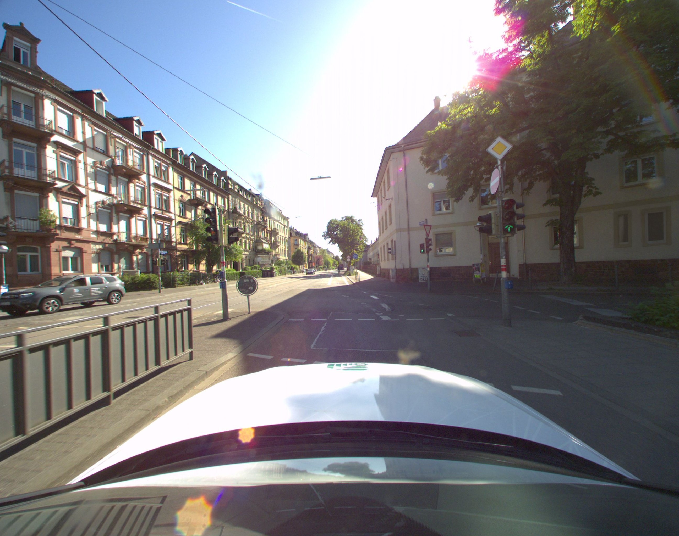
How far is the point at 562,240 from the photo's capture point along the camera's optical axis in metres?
12.4

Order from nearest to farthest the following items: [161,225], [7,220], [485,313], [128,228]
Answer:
[485,313], [7,220], [128,228], [161,225]

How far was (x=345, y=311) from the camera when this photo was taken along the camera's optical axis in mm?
8891

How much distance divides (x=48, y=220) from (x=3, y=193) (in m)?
2.58

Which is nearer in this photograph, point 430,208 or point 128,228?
point 430,208

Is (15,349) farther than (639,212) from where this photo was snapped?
No

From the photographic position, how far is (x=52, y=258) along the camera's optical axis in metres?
19.0

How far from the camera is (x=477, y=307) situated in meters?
8.70

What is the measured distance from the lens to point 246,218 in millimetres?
55531

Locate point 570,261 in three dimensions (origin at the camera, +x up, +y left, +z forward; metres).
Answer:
(0.26, -10.94, 12.26)

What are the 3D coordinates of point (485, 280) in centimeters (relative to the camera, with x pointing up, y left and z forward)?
(-83, -851, 1527)

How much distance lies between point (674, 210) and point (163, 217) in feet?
137

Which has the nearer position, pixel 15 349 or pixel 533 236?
pixel 15 349

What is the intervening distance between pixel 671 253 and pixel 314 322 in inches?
711

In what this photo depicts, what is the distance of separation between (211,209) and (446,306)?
27.2ft

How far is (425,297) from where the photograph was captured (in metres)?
11.8

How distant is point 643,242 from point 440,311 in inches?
532

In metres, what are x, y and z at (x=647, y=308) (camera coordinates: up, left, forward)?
(-0.78, -5.67, 4.75)

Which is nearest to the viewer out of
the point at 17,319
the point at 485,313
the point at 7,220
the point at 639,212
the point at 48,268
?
the point at 485,313

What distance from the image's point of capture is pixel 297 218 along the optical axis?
68.9 feet

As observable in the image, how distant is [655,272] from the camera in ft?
42.7

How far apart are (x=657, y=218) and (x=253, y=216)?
60502 millimetres

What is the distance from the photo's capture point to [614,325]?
17.1 ft
